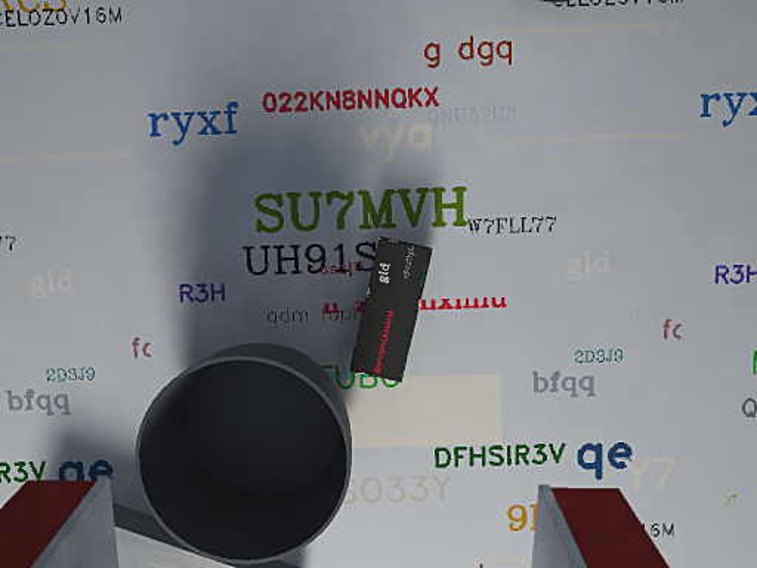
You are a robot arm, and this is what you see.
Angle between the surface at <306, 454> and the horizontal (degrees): 0 deg
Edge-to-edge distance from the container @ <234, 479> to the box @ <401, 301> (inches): 0.5 inches
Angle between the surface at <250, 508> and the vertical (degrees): 10 deg
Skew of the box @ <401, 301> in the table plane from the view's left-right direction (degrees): 77 deg
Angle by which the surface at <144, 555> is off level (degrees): 0 deg
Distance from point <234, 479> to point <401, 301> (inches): 6.3 inches
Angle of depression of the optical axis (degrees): 84 deg
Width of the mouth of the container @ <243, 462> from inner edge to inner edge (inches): 4.4 inches
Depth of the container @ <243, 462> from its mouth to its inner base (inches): 2.6 inches
